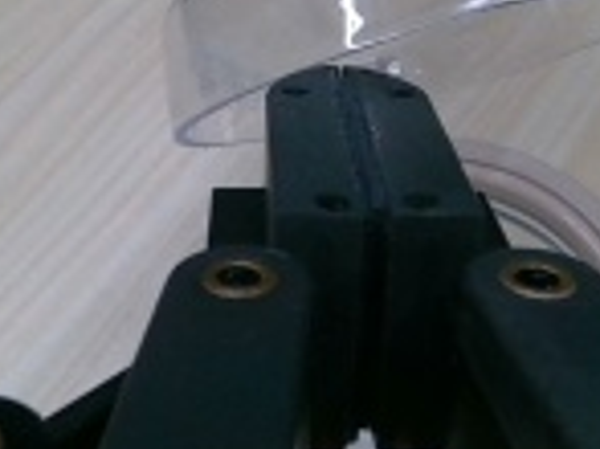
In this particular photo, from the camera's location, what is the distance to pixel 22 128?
304 mm

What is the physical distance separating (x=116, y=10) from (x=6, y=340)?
13.7 centimetres

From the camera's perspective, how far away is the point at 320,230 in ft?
0.279

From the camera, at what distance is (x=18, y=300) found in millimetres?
270

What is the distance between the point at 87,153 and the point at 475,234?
0.234 m

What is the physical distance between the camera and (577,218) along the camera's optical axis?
172 millimetres

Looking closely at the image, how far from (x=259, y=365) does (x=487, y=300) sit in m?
0.020

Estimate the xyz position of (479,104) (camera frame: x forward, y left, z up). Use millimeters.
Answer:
(304, -62, 42)

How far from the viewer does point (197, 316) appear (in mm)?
71

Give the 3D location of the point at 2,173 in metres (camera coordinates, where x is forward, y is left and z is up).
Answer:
(0.295, 0.100, 0.017)

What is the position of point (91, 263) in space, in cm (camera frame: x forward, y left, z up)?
(27.6, 6.5, -1.2)

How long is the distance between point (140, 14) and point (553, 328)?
0.947ft

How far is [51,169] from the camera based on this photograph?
29.5 centimetres

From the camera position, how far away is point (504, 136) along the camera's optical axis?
297 millimetres

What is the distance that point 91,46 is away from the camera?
0.325m

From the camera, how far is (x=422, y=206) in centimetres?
8.7

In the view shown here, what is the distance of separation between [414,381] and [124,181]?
21.8 cm
